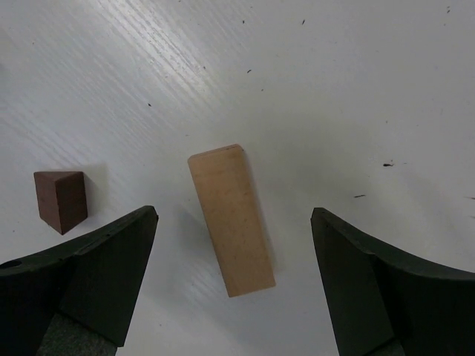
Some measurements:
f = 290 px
Suppose a sheet of paper hides the photo's right half. Would most of the wedge be hidden?
a: yes
b: no
=> b: no
Hit the wedge from its right side, as seen in the image: would it move toward the picture's middle?
a: yes
b: no
=> b: no
